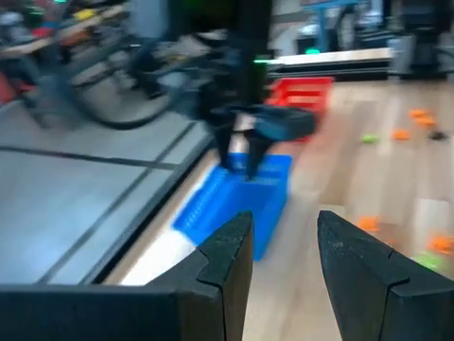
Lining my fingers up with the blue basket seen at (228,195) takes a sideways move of six centimetres left.
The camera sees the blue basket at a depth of forty-seven centimetres.
